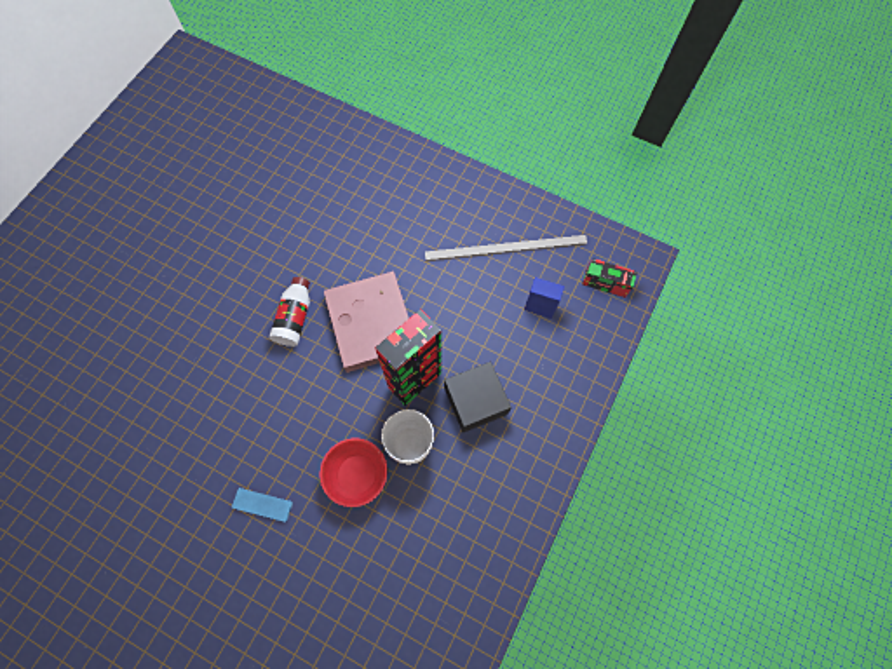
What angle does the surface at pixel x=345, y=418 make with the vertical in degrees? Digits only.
90
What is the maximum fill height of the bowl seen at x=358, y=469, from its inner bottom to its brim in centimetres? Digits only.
3.5
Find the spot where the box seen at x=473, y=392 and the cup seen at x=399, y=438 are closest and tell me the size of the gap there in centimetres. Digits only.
4.8
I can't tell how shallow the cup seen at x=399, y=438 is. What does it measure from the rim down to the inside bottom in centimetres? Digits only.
8.2
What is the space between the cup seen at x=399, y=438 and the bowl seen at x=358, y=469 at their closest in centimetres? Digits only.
1.0
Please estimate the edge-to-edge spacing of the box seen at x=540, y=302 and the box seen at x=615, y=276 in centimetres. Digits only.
6.3
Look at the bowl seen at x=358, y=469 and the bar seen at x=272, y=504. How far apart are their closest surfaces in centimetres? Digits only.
5.9
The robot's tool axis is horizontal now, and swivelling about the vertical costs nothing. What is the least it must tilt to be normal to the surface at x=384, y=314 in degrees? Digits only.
90
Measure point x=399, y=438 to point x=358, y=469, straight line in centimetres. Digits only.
8.1
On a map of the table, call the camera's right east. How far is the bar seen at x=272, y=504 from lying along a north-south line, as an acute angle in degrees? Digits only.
78
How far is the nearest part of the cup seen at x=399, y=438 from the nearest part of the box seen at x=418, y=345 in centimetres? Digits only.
2.6
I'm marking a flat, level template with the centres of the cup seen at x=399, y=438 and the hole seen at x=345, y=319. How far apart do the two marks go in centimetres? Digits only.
23.4
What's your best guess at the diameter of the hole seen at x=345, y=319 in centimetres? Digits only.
2.3
